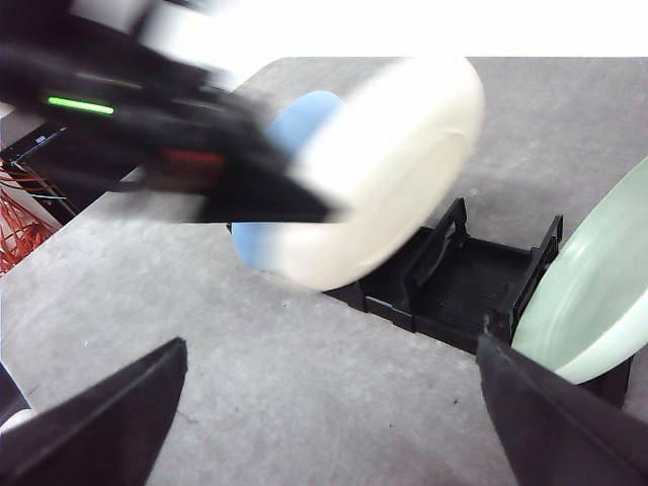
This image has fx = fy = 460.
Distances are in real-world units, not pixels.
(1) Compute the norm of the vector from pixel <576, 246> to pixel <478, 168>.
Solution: My estimate is 20.6 cm.
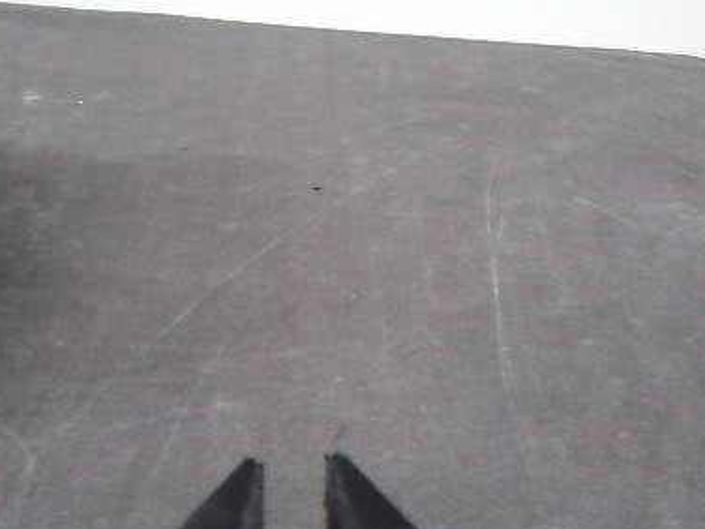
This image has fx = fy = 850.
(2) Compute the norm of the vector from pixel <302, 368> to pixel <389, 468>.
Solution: My estimate is 5.8 cm.
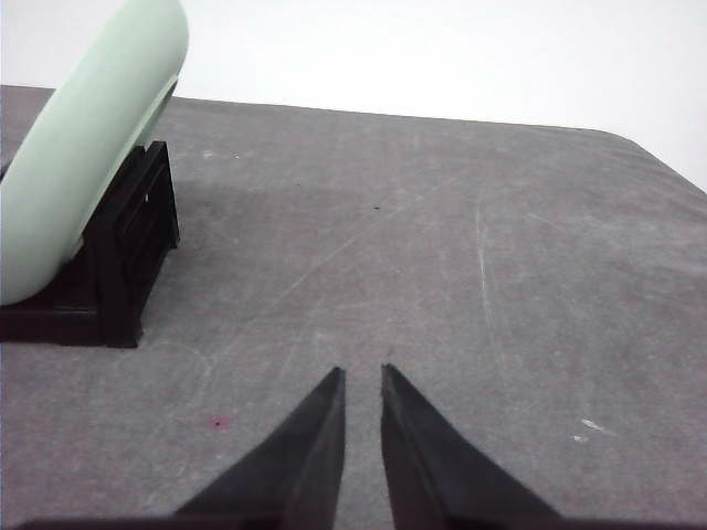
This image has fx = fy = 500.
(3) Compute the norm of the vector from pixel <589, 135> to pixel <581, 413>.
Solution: My estimate is 55.7 cm.
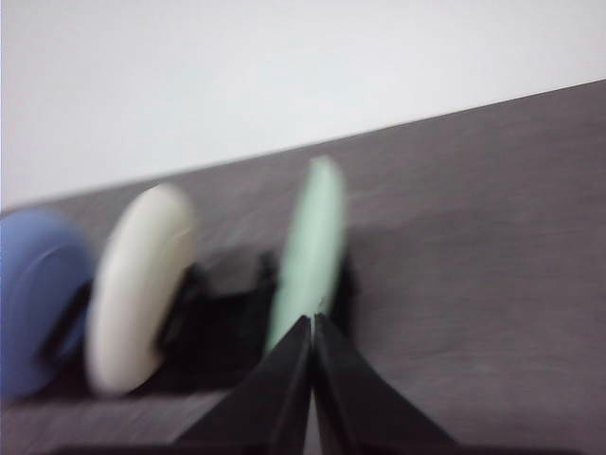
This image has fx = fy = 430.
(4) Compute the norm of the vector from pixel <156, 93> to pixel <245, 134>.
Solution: My estimate is 16.6 cm.
